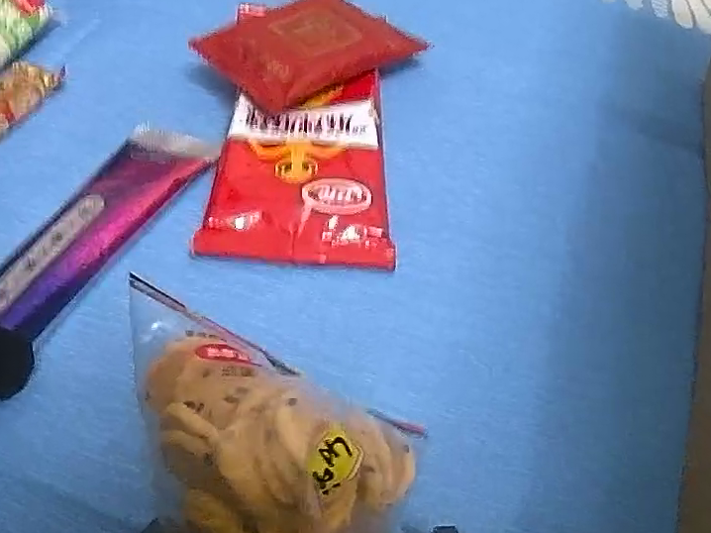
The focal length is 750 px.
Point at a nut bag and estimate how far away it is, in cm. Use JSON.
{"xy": [283, 485], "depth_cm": 13.3}
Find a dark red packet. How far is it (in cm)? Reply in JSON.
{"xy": [316, 43], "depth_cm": 27.2}
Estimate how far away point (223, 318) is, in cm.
22.8
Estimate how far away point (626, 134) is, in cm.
27.8
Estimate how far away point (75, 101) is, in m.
0.296
